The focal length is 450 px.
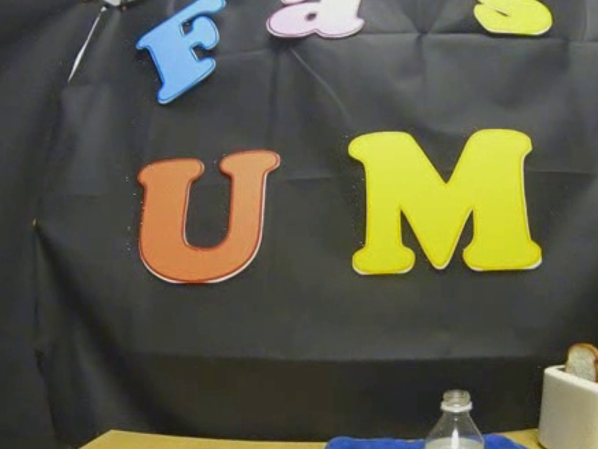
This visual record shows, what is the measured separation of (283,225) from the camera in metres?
0.806

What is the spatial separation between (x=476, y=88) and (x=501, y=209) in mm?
296

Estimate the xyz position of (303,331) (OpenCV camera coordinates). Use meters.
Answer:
(0.006, 0.205, 0.725)

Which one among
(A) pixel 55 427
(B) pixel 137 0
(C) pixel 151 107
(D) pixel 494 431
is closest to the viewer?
(D) pixel 494 431

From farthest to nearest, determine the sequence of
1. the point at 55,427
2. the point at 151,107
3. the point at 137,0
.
the point at 137,0, the point at 151,107, the point at 55,427

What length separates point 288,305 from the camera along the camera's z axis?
0.748 metres

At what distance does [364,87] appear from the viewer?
0.852 meters

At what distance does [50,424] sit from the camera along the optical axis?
0.752 m

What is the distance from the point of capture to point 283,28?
3.125 ft

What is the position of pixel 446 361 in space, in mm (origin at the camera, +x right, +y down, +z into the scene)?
(243, 253, 660)

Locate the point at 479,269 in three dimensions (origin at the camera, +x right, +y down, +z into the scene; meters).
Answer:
(0.305, 0.080, 0.697)

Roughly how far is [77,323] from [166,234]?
298 mm

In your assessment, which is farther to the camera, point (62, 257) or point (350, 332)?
point (62, 257)

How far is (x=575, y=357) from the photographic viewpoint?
55.1cm

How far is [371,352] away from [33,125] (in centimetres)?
97.4

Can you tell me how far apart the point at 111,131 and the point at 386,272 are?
0.737m

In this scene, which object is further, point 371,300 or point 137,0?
point 137,0

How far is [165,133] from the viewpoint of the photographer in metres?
0.952

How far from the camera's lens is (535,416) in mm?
619

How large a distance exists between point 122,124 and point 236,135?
30.6 centimetres

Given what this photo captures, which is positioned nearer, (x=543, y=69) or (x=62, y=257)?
(x=543, y=69)

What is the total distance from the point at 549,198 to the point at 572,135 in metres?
0.168

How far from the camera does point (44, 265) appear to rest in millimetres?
869
